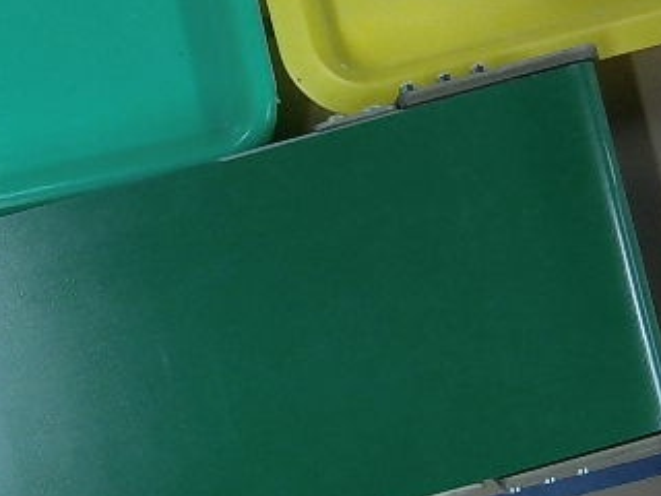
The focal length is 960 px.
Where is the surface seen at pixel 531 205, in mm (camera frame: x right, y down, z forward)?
(78, -16, 376)

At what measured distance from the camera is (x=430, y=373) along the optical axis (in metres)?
0.372

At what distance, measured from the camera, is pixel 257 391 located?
370 millimetres

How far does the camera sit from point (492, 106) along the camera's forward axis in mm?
377

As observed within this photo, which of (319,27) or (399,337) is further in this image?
(319,27)

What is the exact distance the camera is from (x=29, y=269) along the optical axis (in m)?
0.371

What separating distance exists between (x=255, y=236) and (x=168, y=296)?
41 millimetres

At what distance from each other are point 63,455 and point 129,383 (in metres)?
0.038

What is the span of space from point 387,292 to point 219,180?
0.077m

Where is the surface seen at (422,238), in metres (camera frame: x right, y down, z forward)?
(0.036, -0.003, 0.374)

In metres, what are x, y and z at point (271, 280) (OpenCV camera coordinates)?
(-0.023, 0.012, 0.373)

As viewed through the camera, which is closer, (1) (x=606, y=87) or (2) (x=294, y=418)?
(2) (x=294, y=418)

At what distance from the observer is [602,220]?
1.235 ft

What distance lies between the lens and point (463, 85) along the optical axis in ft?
1.239

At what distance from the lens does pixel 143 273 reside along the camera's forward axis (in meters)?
0.372

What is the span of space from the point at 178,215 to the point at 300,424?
0.093 m

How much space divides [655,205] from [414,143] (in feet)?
0.465

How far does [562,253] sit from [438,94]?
0.257 feet

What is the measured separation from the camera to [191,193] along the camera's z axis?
1.224 feet

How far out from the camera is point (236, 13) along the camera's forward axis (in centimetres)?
41.9

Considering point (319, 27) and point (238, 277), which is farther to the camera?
point (319, 27)
